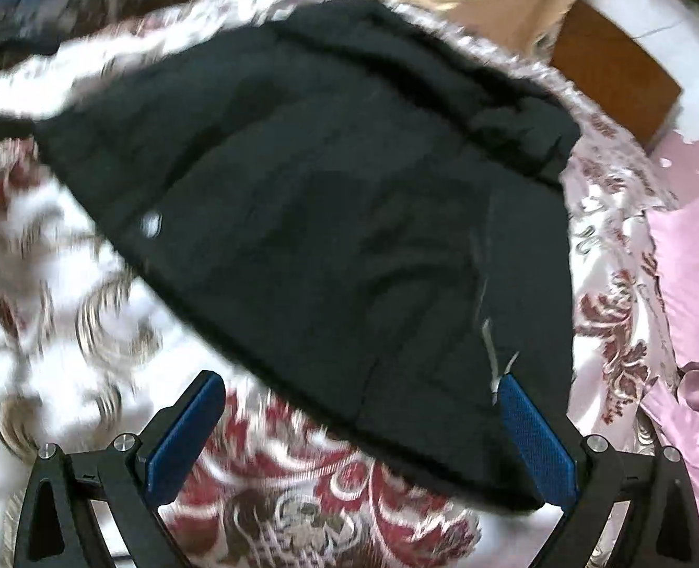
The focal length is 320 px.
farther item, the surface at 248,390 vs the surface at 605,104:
the surface at 605,104
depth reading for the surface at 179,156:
6.0 in
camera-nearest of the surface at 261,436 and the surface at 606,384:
the surface at 261,436
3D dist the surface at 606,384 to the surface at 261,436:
10.3 in
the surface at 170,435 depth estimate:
2.7 in
